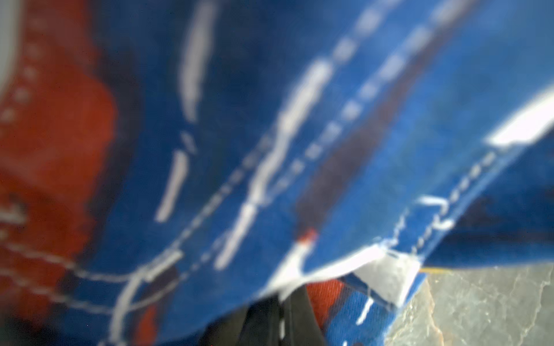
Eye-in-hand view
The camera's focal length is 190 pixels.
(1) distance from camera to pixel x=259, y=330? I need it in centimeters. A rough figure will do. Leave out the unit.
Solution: 6
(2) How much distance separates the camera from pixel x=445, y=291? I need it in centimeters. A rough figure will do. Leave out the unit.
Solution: 12
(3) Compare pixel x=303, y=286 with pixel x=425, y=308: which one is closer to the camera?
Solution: pixel x=303, y=286
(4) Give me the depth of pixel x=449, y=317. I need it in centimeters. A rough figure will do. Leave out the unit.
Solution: 11
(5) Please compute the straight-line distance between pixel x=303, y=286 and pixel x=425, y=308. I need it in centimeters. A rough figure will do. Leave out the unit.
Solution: 9
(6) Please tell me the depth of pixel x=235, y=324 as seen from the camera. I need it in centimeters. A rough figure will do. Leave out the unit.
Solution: 6
